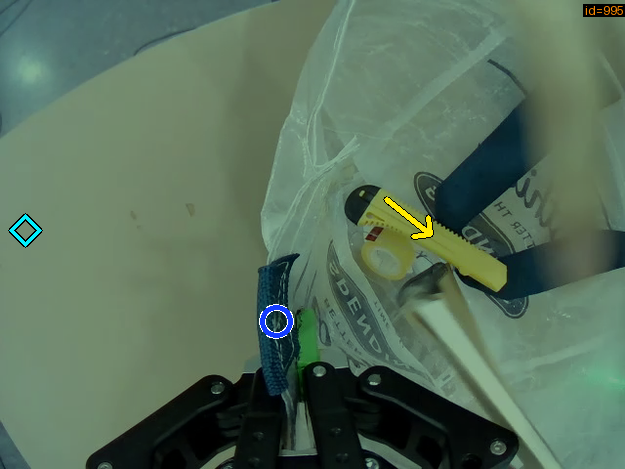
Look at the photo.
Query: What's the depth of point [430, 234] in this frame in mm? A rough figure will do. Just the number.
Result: 237
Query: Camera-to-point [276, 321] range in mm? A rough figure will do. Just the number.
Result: 110
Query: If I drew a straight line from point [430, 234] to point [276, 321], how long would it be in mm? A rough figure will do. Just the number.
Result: 160
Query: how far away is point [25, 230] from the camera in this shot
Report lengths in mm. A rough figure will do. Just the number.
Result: 298
